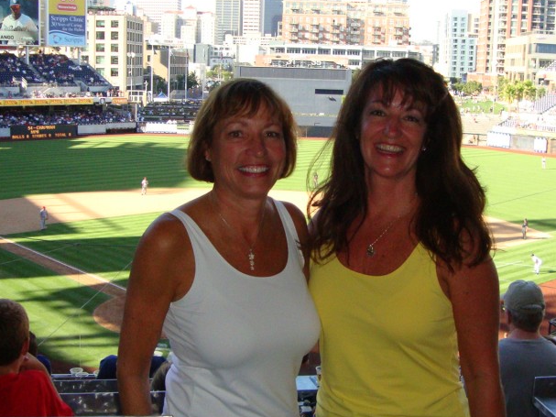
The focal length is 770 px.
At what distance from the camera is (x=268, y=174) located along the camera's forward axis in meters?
2.94

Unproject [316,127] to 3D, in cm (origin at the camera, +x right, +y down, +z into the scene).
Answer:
(305, -636, 6083)

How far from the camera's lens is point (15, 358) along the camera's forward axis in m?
3.51

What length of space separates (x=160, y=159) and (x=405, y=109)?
1608 inches

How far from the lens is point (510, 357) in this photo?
432 centimetres

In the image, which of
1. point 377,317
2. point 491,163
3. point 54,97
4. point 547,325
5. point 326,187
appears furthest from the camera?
point 54,97

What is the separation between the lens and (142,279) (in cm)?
258

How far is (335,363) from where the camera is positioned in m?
2.76

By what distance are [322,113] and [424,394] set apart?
6314cm

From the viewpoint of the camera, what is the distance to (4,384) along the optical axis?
3.39 meters

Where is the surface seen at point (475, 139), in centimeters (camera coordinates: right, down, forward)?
(1445, -502, 5594)

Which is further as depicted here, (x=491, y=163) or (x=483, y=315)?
(x=491, y=163)

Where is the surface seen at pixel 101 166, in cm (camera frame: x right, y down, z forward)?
(-901, -214, 3960)

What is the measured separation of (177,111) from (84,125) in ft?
39.0

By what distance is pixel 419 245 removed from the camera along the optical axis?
2711mm

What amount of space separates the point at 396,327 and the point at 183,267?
753 mm

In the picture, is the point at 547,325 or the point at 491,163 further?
the point at 491,163

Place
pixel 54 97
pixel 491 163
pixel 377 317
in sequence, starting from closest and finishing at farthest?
1. pixel 377 317
2. pixel 491 163
3. pixel 54 97

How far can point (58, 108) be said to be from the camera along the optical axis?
200ft

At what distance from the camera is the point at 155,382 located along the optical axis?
3.68 m

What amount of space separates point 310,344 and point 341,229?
1.49 feet

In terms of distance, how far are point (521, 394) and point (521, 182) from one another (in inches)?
1384

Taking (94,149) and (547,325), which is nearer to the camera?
(547,325)
